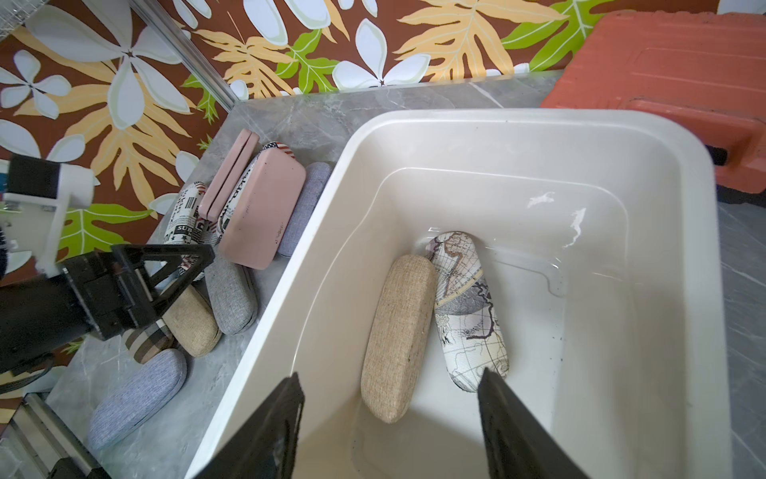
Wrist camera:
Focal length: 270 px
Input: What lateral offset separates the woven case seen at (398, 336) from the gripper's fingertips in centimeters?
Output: 1.6 cm right
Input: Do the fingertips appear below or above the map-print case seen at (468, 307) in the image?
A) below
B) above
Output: A)
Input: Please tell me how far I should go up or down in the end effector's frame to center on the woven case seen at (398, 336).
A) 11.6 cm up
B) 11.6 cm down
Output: B)
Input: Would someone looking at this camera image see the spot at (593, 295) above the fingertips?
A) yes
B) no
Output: A)
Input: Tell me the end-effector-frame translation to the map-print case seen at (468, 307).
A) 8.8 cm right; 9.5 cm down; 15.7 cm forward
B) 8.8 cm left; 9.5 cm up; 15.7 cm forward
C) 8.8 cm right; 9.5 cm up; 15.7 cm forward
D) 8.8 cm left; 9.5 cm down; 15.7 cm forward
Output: A)
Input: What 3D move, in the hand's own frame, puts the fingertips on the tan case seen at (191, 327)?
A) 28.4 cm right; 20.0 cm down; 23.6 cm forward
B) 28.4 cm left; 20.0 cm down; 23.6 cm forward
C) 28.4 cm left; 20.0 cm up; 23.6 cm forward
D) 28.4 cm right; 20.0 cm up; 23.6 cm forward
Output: B)
